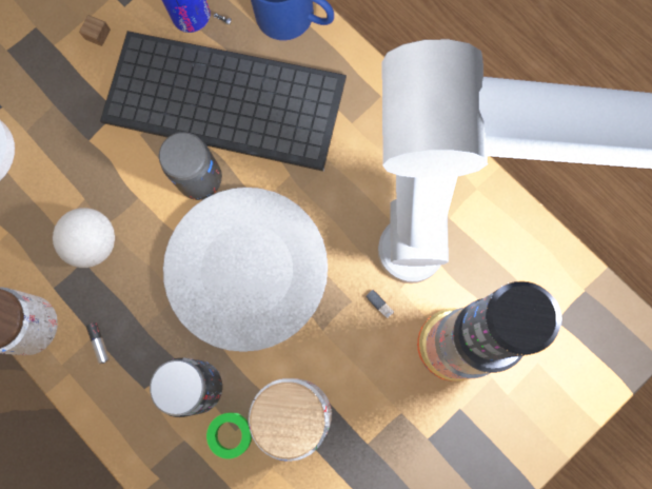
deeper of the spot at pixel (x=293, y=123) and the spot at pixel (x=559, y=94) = spot at pixel (x=293, y=123)
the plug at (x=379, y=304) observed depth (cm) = 95.7
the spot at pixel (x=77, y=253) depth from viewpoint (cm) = 92.7
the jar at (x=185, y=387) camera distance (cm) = 84.4
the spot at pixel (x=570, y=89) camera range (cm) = 47.6
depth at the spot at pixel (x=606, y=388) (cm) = 94.4
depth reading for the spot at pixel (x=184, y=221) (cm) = 97.5
